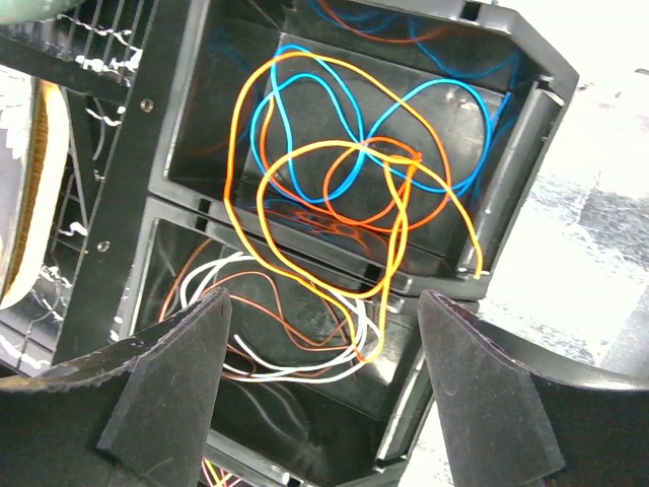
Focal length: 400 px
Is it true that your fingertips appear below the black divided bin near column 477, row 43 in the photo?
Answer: Yes.
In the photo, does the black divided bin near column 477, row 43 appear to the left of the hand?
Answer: No.
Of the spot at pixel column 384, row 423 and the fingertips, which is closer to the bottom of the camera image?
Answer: The spot at pixel column 384, row 423.
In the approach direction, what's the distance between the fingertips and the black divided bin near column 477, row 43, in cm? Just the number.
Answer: 9.3
